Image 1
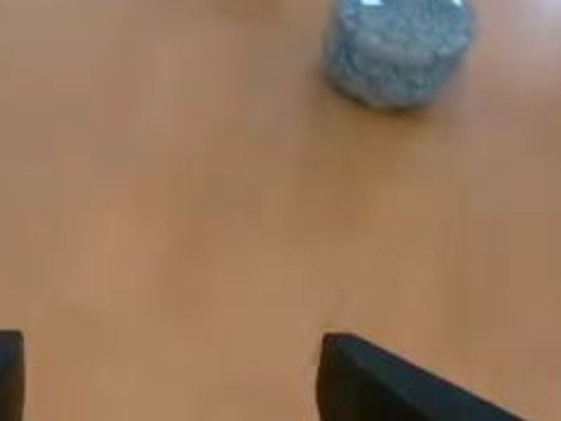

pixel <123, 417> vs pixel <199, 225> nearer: Pixel <123, 417>.
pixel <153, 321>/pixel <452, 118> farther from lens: Pixel <452, 118>.
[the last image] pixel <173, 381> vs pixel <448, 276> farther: Pixel <448, 276>.
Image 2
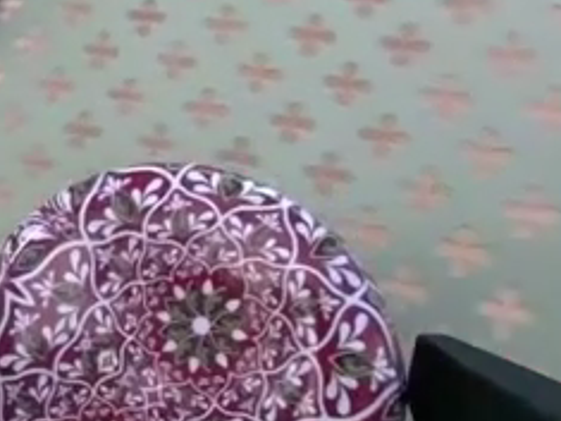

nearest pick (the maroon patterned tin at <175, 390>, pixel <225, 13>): The maroon patterned tin at <175, 390>.
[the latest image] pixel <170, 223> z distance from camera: 111 mm.
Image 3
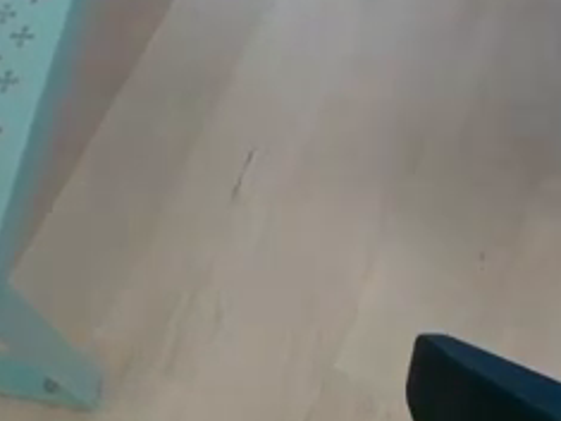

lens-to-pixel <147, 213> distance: 346 mm.
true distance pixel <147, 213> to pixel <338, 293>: 90 mm.
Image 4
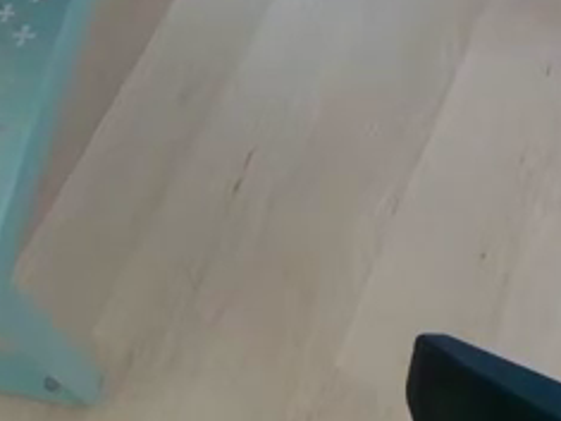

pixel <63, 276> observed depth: 332 mm.
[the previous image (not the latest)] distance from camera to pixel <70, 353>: 263 mm.
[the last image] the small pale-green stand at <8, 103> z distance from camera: 207 mm.
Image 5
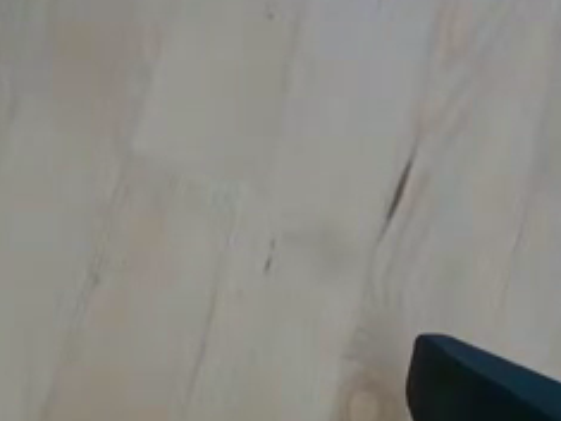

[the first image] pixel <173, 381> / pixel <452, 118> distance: 191 mm.
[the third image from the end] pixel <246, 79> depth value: 378 mm.
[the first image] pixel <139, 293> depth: 292 mm.
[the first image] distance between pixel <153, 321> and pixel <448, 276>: 119 mm.
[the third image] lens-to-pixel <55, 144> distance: 364 mm.
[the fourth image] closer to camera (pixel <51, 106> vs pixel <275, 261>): Pixel <51, 106>.
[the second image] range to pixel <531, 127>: 138 mm.
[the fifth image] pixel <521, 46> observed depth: 319 mm.
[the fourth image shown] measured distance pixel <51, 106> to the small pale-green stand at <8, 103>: 12 mm.
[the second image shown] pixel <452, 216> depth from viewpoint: 138 mm.
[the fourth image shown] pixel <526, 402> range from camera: 89 mm.
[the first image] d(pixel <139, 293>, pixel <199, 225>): 41 mm.
